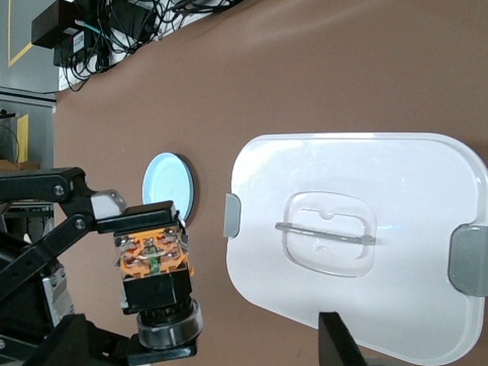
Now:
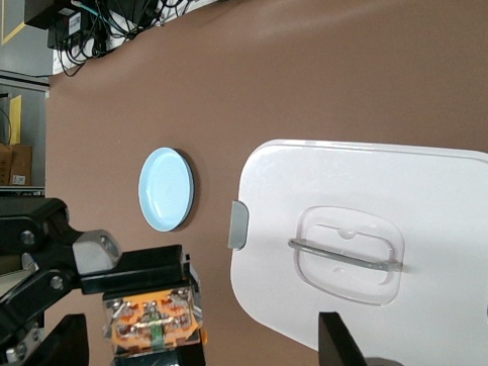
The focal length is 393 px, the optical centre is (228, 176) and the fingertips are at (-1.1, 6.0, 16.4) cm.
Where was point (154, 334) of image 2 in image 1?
[152, 263]
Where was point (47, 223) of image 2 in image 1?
[73, 182]
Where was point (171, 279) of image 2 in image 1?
[164, 220]
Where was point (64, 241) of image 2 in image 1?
[84, 194]
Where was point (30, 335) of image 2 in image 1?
[59, 272]
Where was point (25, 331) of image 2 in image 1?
[56, 265]
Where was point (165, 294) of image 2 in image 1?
[159, 232]
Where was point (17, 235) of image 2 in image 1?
[51, 188]
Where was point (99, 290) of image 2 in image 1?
[111, 230]
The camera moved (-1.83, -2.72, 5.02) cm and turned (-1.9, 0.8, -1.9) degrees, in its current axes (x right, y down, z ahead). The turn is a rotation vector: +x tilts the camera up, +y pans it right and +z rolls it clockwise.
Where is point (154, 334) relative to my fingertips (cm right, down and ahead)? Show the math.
In image 1: (152, 263)
Lens distortion: small
With the camera's turn undone = (152, 263) rotated by (1.9, -0.8, 1.9) degrees = (144, 247)
Disparity in y = 247 - 334 = -87 px
Pixels from centre = 247 - 176 = 71 px
Depth = (focal length * move down - pixels from centre * move ahead) / disparity = (393 * (-2.72) - 71 * 5.02) / (-87) = (-1068.96 - 356.42) / (-87) = -1425.38 / (-87) = 16.4 cm
Right of the camera = (x - centre x) * depth / focal length = (154 - 228) * 16.4 / 393 = -3.1 cm
Down from the camera = (y - centre y) * depth / focal length = (334 - 176) * 16.4 / 393 = 6.6 cm
From the fingertips = (right, down, depth) - fingertips = (-3.1, 6.6, 16.4) - (-1.1, 6.0, 16.4) = (-2.0, 0.6, 0.0) cm
Between the fingers? maybe
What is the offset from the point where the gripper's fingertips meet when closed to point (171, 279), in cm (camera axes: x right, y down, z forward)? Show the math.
In image 1: (164, 220)
Lens distortion: small
With the camera's turn undone = (164, 220) rotated by (1.9, -0.8, 1.9) degrees = (157, 205)
Disparity in y = 205 - 279 = -74 px
Pixels from centre = 205 - 176 = 29 px
Depth = (focal length * move down - pixels from centre * move ahead) / disparity = (393 * (-2.72) - 29 * 5.02) / (-74) = (-1068.96 - 145.58) / (-74) = -1214.54 / (-74) = 16.4 cm
Right of the camera = (x - centre x) * depth / focal length = (171 - 228) * 16.4 / 393 = -2.4 cm
Down from the camera = (y - centre y) * depth / focal length = (279 - 176) * 16.4 / 393 = 4.3 cm
From the fingertips = (right, down, depth) - fingertips = (-2.4, 4.3, 16.4) - (-1.1, 6.0, 16.4) = (-1.3, -1.7, 0.0) cm
Between the fingers? maybe
